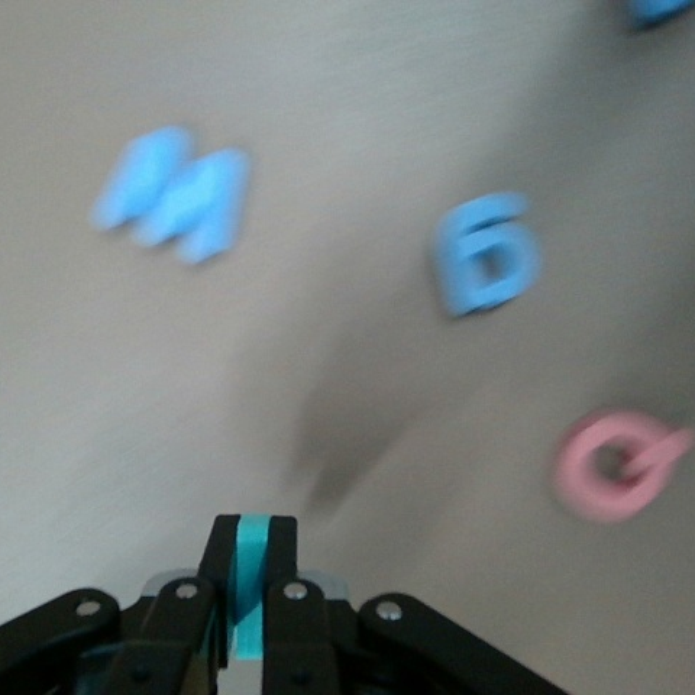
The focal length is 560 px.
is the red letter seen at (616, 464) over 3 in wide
no
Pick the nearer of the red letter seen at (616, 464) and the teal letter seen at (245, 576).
teal letter
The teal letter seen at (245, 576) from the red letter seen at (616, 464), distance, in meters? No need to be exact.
0.12
